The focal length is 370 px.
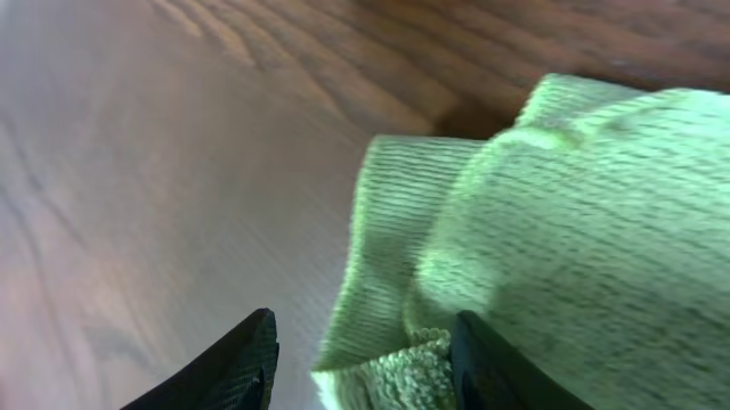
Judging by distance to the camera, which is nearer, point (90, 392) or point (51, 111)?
point (90, 392)

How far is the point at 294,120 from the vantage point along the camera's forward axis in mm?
191

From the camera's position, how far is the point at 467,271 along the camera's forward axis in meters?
0.10

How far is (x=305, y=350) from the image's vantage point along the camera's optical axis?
0.17 meters

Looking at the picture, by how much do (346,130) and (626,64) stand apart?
10.9cm

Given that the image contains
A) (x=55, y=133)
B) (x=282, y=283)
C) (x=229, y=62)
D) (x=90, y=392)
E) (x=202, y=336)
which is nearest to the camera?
(x=282, y=283)

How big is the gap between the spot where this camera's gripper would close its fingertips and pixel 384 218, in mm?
36

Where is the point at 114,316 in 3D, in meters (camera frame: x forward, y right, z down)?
(0.249, -0.168, 0.077)

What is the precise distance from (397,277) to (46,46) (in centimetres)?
47.6

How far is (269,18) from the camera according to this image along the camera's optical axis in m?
0.21

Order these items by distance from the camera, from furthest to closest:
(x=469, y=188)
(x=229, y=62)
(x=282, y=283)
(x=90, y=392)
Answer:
(x=90, y=392), (x=229, y=62), (x=282, y=283), (x=469, y=188)

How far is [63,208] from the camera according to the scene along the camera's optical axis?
1.018 feet

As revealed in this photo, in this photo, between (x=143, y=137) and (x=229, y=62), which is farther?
(x=143, y=137)

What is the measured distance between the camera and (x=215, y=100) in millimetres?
227

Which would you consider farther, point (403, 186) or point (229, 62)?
point (229, 62)

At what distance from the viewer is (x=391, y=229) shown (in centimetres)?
11.2

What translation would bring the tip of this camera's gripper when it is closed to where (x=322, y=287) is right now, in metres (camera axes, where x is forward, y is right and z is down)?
(0.072, -0.018, 0.003)

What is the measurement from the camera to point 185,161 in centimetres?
23.3

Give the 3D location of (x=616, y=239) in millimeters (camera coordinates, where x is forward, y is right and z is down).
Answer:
(99, 69, 10)

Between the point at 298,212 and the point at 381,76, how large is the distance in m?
0.07

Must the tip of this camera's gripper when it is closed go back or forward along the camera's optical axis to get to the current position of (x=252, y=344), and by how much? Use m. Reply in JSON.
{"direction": "back", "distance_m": 0.019}

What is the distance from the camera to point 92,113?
0.31 m

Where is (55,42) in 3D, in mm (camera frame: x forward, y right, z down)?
(372, -311, -164)

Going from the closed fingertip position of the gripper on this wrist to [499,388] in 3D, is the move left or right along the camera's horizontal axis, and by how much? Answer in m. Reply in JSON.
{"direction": "right", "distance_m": 0.024}

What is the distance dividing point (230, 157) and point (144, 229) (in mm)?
90

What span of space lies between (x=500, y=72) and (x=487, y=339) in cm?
10.5
